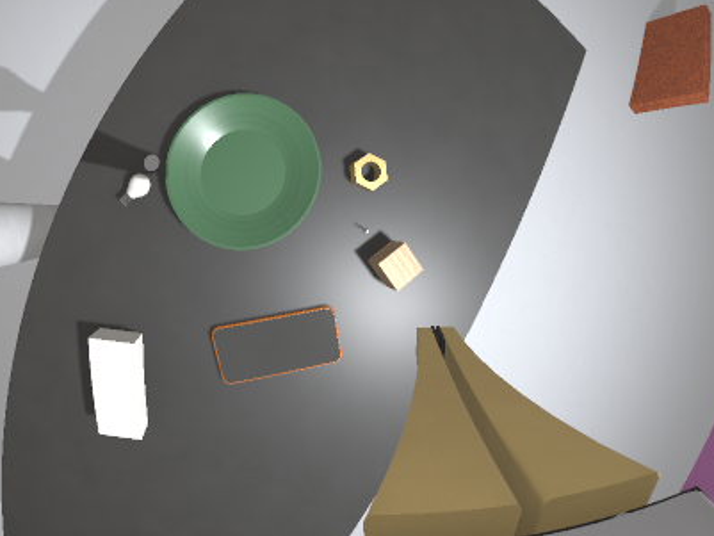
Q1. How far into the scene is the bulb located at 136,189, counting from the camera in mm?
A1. 358 mm

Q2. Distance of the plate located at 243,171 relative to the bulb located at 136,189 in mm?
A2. 122 mm

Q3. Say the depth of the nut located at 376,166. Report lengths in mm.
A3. 443 mm

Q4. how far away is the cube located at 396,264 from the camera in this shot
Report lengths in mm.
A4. 435 mm

